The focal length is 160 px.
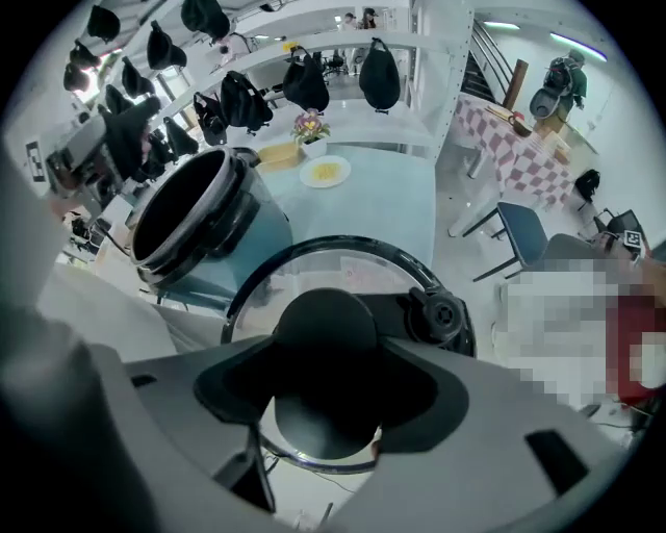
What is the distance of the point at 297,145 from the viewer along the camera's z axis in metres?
0.45

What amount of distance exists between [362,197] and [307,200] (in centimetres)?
14.5

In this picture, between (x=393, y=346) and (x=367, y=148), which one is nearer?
(x=393, y=346)

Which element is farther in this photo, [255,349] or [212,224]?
[212,224]

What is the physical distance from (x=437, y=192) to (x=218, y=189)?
1.59m

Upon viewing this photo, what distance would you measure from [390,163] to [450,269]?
3.011 feet

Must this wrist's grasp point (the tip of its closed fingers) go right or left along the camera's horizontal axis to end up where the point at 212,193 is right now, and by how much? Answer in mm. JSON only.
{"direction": "left", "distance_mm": 120}

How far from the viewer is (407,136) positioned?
56.0 centimetres

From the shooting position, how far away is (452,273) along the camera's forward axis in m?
0.94

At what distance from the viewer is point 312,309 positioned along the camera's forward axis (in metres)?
0.10

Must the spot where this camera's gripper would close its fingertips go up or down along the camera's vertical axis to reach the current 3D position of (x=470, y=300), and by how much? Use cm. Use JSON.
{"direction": "down", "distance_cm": 21.2}

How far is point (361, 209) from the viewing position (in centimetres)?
36.4

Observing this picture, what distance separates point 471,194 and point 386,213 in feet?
5.03

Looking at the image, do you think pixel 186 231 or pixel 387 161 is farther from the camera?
pixel 387 161

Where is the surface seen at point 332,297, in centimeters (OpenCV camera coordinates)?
(0.1, 2.3, 9.9)

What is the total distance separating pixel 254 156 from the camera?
0.20 m

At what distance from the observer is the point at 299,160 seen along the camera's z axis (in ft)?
1.52

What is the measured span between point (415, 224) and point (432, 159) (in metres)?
0.63

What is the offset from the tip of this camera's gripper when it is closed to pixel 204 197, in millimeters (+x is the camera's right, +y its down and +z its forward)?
(-128, -122, 27)

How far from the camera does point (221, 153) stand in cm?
18.7

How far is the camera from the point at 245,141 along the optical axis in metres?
0.67

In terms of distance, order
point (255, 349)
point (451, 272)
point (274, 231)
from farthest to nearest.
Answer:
point (451, 272)
point (274, 231)
point (255, 349)

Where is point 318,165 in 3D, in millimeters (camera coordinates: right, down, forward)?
(-38, -305, 447)

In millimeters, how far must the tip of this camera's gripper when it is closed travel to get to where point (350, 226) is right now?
283

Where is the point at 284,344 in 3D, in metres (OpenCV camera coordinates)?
(-0.030, 0.053, 0.093)

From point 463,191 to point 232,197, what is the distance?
1.79 m

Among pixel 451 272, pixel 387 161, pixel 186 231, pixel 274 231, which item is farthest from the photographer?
pixel 451 272
